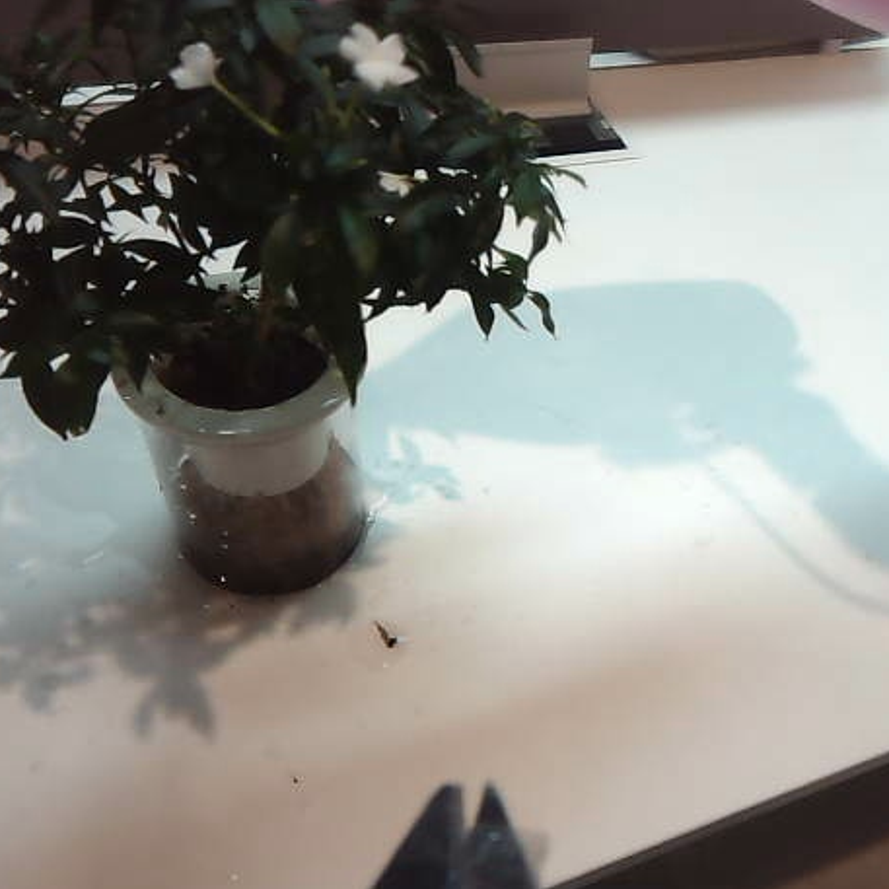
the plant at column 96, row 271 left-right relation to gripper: left
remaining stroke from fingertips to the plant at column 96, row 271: 25 cm
